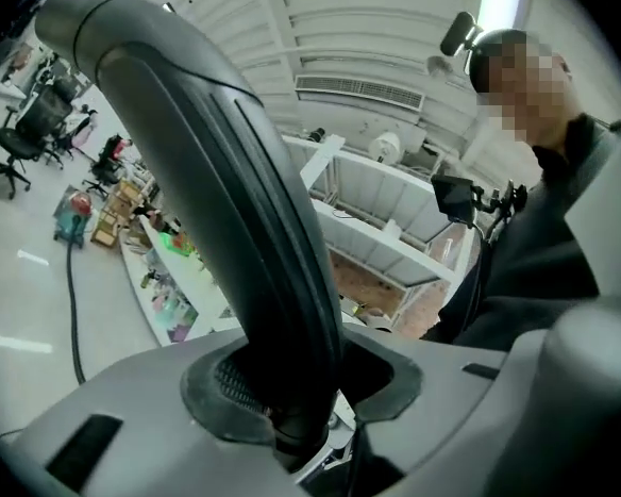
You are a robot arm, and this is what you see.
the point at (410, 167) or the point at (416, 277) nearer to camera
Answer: the point at (416, 277)
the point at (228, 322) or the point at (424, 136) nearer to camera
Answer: the point at (228, 322)
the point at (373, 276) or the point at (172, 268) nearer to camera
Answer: the point at (172, 268)
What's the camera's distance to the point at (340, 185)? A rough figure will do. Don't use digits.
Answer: one hundred thirty-one centimetres
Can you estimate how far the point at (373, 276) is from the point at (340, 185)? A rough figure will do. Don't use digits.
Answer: eighty-four centimetres
